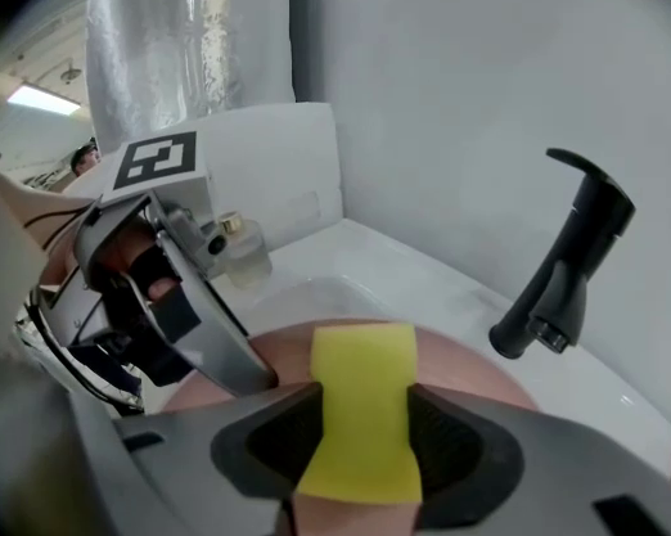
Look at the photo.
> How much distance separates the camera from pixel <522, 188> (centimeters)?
15.9 cm.
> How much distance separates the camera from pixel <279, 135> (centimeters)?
30.0 cm.
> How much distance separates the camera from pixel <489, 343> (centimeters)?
16.1 cm.
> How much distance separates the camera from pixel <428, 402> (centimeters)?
6.2 cm.
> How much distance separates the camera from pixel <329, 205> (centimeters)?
39.5 cm.
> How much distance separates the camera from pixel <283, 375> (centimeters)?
11.5 cm.
